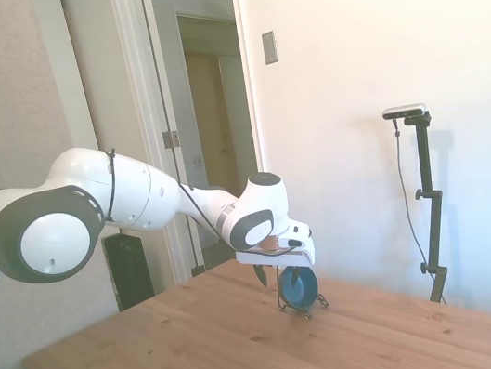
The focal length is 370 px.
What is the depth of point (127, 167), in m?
0.525
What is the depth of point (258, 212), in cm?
75.1
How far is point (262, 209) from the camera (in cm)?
75.9
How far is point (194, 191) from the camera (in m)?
0.763
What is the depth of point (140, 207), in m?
0.538
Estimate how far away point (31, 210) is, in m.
0.388
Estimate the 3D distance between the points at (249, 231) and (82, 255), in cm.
35.1
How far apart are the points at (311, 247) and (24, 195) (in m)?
0.586
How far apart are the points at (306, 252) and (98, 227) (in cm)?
49.7
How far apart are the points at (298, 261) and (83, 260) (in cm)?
54.2
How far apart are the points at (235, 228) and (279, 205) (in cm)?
11.6
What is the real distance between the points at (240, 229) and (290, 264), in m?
0.228
